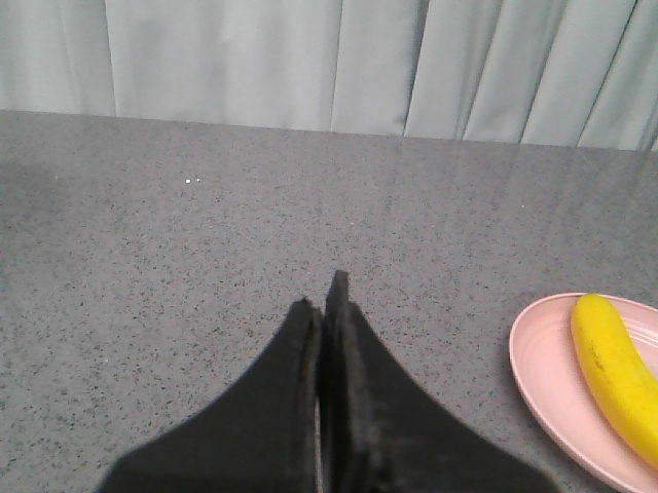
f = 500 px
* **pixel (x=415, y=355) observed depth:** 41.3 centimetres
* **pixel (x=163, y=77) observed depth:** 72.7 centimetres
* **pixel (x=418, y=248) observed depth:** 54.3 centimetres
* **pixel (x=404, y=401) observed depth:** 7.0 centimetres
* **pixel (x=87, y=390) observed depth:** 36.2 centimetres
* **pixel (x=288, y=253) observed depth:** 51.5 centimetres
